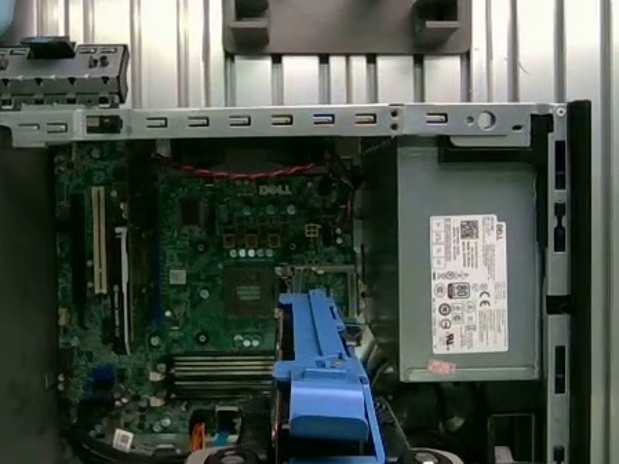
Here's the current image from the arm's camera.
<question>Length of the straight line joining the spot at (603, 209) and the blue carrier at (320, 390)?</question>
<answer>approx 17 inches</answer>
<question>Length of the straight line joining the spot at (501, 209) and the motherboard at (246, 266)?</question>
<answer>approx 8 inches</answer>
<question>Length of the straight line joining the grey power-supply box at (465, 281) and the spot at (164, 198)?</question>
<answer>approx 10 inches</answer>
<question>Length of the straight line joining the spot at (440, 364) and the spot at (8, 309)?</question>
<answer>approx 10 inches</answer>
